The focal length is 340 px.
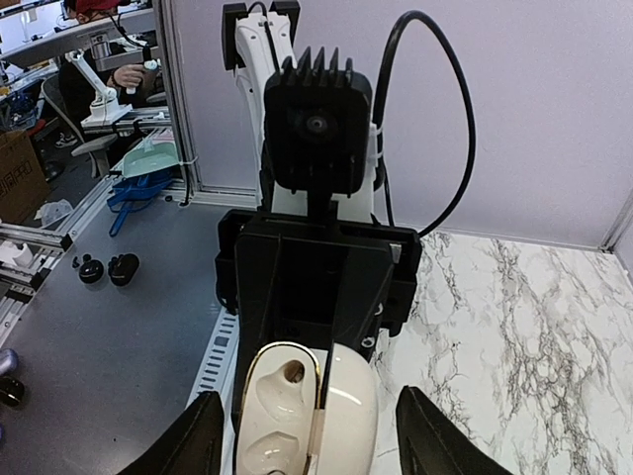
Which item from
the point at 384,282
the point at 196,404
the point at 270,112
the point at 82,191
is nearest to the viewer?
the point at 196,404

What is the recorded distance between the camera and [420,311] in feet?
1.610

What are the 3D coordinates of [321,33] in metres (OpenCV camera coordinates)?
(0.022, -0.326, 0.485)

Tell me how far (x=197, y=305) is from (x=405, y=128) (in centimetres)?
45.8

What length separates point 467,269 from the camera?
55.3 cm

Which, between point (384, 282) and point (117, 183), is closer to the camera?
point (384, 282)

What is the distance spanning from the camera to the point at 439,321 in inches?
18.70

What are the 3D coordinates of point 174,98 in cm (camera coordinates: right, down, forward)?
(-25.3, -25.9, 57.8)

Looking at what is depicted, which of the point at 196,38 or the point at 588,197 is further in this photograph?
the point at 588,197

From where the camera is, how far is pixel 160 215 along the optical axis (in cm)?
65.4

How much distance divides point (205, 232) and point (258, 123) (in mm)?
278

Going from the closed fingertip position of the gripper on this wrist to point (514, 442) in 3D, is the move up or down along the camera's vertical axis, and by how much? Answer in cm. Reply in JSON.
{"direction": "down", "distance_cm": 21.3}

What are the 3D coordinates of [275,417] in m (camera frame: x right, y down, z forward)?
(-0.010, 0.053, 0.090)

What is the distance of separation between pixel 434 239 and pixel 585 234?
17.09 inches

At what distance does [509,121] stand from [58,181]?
9.773ft

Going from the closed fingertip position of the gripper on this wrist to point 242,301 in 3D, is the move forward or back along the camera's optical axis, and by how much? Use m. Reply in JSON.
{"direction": "forward", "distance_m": 0.033}

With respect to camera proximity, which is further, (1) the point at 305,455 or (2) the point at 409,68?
(2) the point at 409,68

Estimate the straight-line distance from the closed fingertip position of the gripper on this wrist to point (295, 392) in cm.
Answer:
0.7

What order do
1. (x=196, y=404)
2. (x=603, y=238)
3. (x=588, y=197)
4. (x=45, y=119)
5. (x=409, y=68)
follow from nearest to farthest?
(x=196, y=404)
(x=409, y=68)
(x=588, y=197)
(x=603, y=238)
(x=45, y=119)

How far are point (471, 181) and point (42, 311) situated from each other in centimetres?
83.4

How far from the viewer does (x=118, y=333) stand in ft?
1.458

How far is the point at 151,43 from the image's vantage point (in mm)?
604

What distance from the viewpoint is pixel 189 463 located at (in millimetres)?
64

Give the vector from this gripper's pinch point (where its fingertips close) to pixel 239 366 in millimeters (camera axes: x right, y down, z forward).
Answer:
(-25, -7, 17)

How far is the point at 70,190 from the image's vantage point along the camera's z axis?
2.158 m

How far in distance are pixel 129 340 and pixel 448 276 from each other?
518mm

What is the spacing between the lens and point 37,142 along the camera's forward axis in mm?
2183
